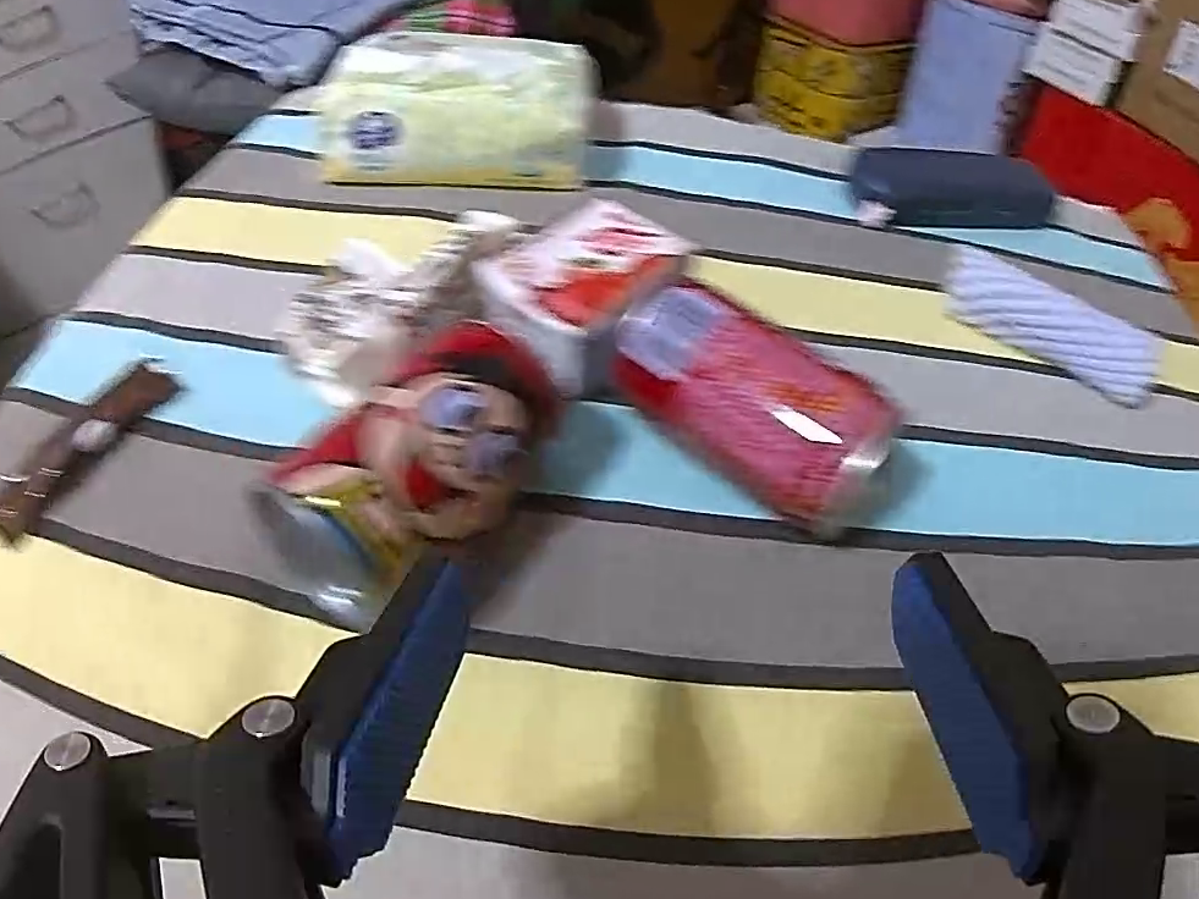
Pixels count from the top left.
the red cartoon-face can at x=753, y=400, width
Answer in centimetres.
In reality, the red cartoon-face can at x=753, y=400 is 4.5 centimetres wide.
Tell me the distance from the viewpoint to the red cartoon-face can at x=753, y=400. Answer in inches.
Seen from the camera, the red cartoon-face can at x=753, y=400 lies at a depth of 8.4 inches.
